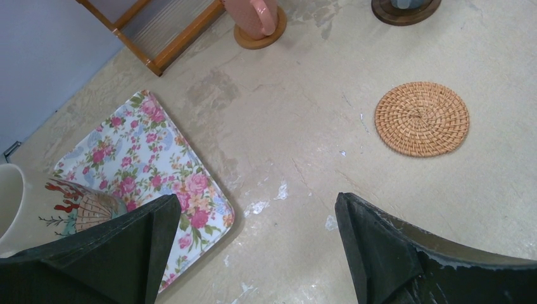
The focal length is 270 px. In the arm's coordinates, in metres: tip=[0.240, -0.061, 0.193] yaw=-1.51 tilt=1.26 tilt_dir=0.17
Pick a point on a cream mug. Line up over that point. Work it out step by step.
Cream mug: at (50, 208)
Going straight down, the gripper lands at: (314, 238)
Gap right in the picture: about -0.255 m
Gap up in the picture: about 0.025 m
Picture right, in the arm's axes = (cos(yaw), sin(yaw)) = (cos(-1.51), sin(-1.51)) = (0.061, -0.998)
Picture up, in the arm's axes = (-sin(yaw), cos(yaw)) = (0.998, 0.061)
Move = gap right * picture right + gap up * picture up = -0.255 * (0.061, -0.998) + 0.025 * (0.998, 0.061) = (0.009, 0.256) m
Target = tip + move = (0.240, -0.061) + (0.009, 0.256) = (0.249, 0.195) m
Length of the move = sqrt(0.009^2 + 0.256^2) = 0.256 m
Lined up before moving (within 0.02 m)? 0.256 >= 0.02, so no
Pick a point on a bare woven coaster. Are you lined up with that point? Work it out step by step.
Bare woven coaster: at (422, 120)
Going straight down, the gripper lands at: (314, 238)
Gap right in the picture: about 0.134 m
Gap up in the picture: about 0.126 m
Picture right, in the arm's axes = (cos(yaw), sin(yaw)) = (cos(-1.51), sin(-1.51)) = (0.061, -0.998)
Picture up, in the arm's axes = (-sin(yaw), cos(yaw)) = (0.998, 0.061)
Move = gap right * picture right + gap up * picture up = 0.134 * (0.061, -0.998) + 0.126 * (0.998, 0.061) = (0.134, -0.126) m
Target = tip + move = (0.240, -0.061) + (0.134, -0.126) = (0.374, -0.187) m
Length of the move = sqrt(0.134^2 + (-0.126)^2) = 0.184 m
Lined up (within 0.02 m)? 0.184 >= 0.02, so no
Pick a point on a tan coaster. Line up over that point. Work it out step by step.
Tan coaster: at (247, 42)
Going straight down, the gripper lands at: (314, 238)
Gap right in the picture: about -0.086 m
Gap up in the picture: about 0.301 m
Picture right, in the arm's axes = (cos(yaw), sin(yaw)) = (cos(-1.51), sin(-1.51)) = (0.061, -0.998)
Picture up, in the arm's axes = (-sin(yaw), cos(yaw)) = (0.998, 0.061)
Move = gap right * picture right + gap up * picture up = -0.086 * (0.061, -0.998) + 0.301 * (0.998, 0.061) = (0.295, 0.104) m
Target = tip + move = (0.240, -0.061) + (0.295, 0.104) = (0.535, 0.043) m
Length of the move = sqrt(0.295^2 + 0.104^2) = 0.313 m
Lined up before moving (within 0.02 m)? 0.313 >= 0.02, so no
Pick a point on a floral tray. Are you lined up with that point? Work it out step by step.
Floral tray: at (133, 161)
Going straight down, the gripper lands at: (314, 238)
Gap right in the picture: about -0.272 m
Gap up in the picture: about 0.123 m
Picture right, in the arm's axes = (cos(yaw), sin(yaw)) = (cos(-1.51), sin(-1.51)) = (0.061, -0.998)
Picture up, in the arm's axes = (-sin(yaw), cos(yaw)) = (0.998, 0.061)
Move = gap right * picture right + gap up * picture up = -0.272 * (0.061, -0.998) + 0.123 * (0.998, 0.061) = (0.106, 0.279) m
Target = tip + move = (0.240, -0.061) + (0.106, 0.279) = (0.346, 0.218) m
Length of the move = sqrt(0.106^2 + 0.279^2) = 0.298 m
Lined up (within 0.02 m)? 0.298 >= 0.02, so no
